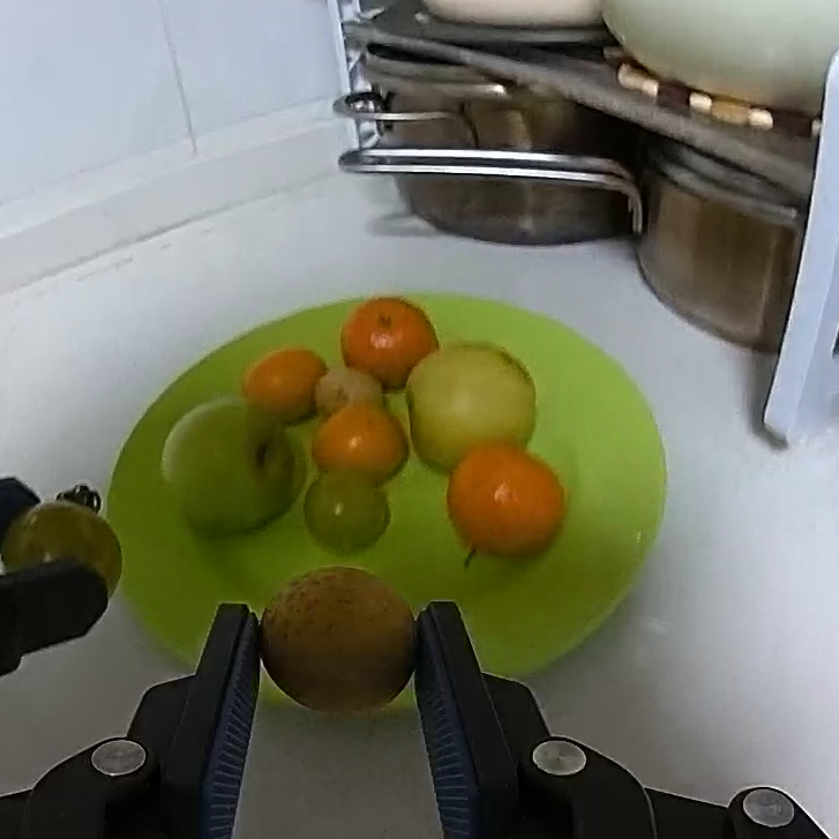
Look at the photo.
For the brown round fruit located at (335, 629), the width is 2.4 cm.
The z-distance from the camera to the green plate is 21.8 cm.
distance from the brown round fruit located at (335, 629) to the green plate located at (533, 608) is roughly 12.9 cm
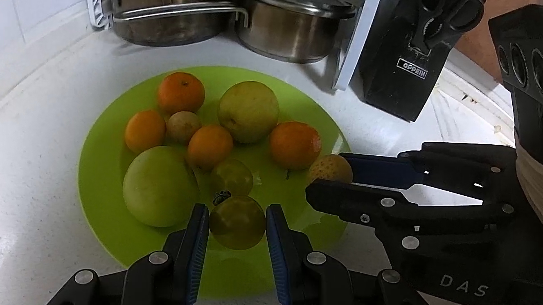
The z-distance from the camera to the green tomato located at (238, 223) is 11.5 cm.
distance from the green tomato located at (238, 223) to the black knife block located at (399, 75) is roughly 25.9 cm
